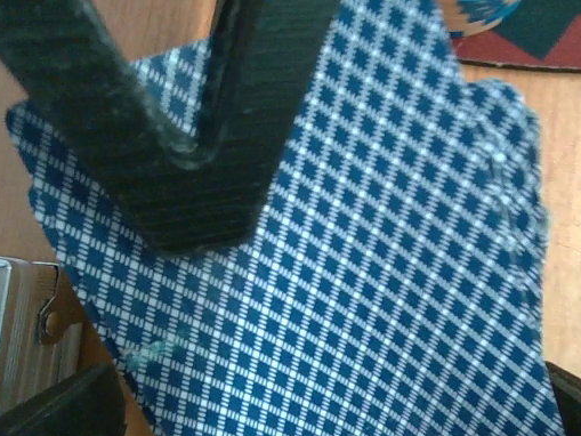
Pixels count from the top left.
How far does the surface at (529, 410) lie from the point of view of this shot, in cm?
The photo places the surface at (529, 410) at a depth of 7.0cm.
Does the card backs located at (350, 298) lie beyond 4cm of the camera? Answer yes or no.
Yes
distance from camera to the surface at (289, 405), in cm?
The estimated depth of the surface at (289, 405) from the camera is 7.2cm.
